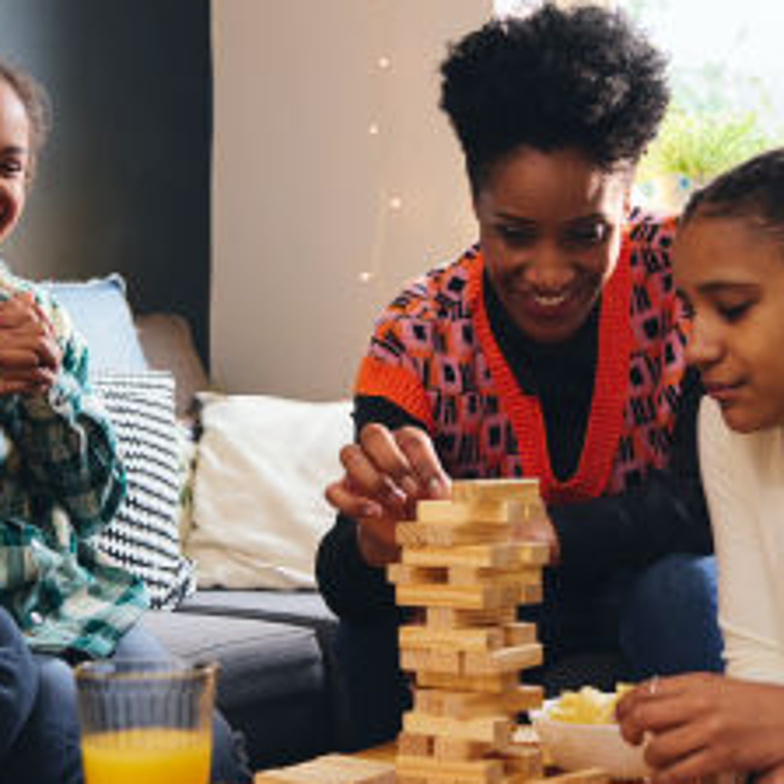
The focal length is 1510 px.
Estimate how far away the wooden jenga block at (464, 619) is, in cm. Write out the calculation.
Opposite edges: (423, 617), (516, 620)
True span ≈ 7.5 cm
Span in the image = √((516 - 423)² + (620 - 617)²) = 93 px
Depth = focal length · true span / span in the image = 1510 · 7.5 / 93 = 121.8 cm
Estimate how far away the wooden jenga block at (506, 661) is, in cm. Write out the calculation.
Opposite edges: (462, 664), (542, 657)
True span ≈ 6.4 cm
Span in the image = √((542 - 462)² + (664 - 657)²) = 80 px
Depth = focal length · true span / span in the image = 1510 · 6.4 / 80 = 120.8 cm
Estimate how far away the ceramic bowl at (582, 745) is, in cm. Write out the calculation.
Opposite edges: (533, 729), (647, 769)
True span ≈ 10.0 cm
Span in the image = √((647 - 533)² + (769 - 729)²) = 121 px
Depth = focal length · true span / span in the image = 1510 · 10.0 / 121 = 124.8 cm
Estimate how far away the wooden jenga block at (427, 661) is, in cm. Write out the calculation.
Opposite edges: (400, 662), (462, 662)
True span ≈ 5.0 cm
Span in the image = 462 - 400 = 62 px
Depth = focal length · true span / span in the image = 1510 · 5.0 / 62 = 121.8 cm
